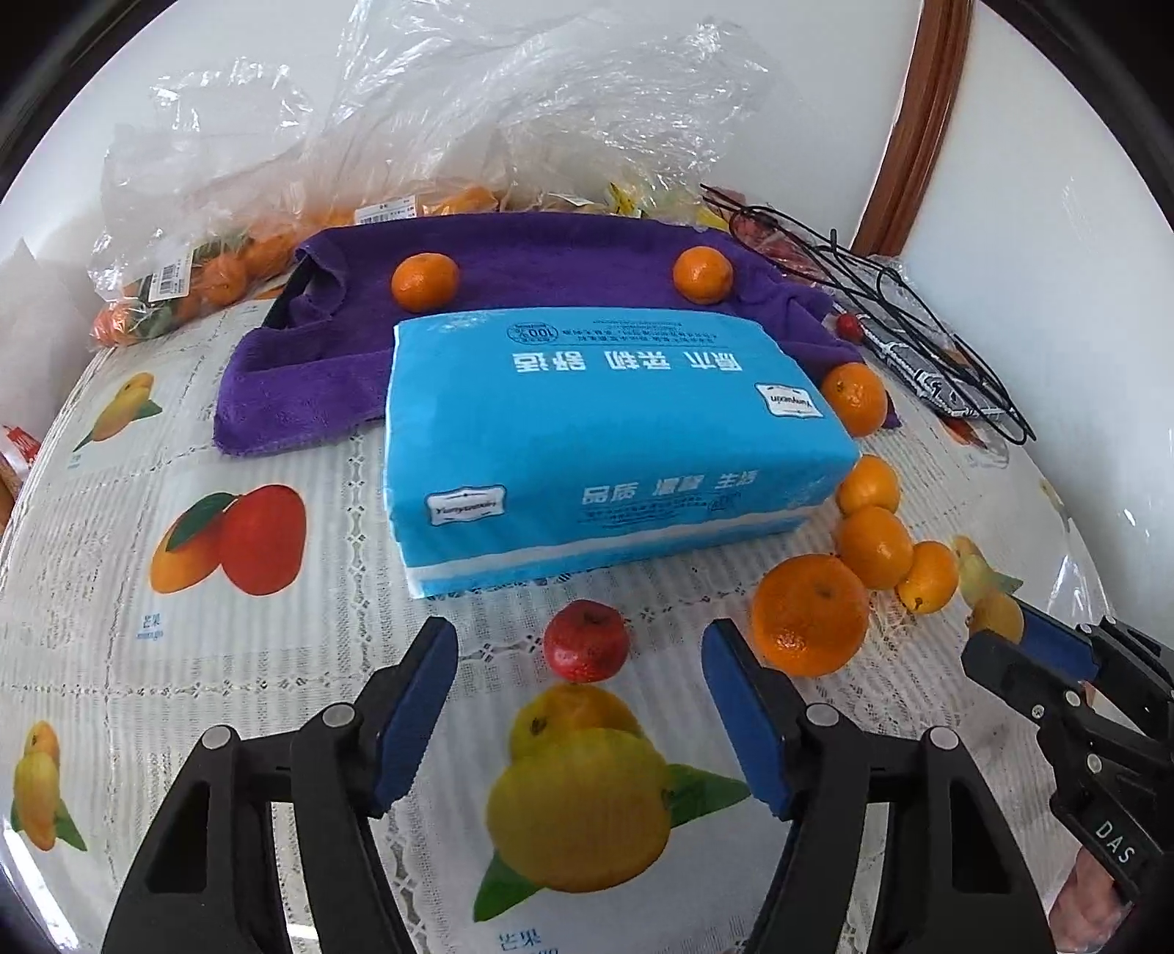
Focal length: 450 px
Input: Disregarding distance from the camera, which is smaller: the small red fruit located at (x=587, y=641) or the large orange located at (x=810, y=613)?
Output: The small red fruit
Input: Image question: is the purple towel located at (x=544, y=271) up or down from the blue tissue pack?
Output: Up
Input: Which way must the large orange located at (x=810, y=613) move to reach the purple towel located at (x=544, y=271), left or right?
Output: Left
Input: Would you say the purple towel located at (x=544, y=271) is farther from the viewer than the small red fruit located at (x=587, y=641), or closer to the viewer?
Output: Farther
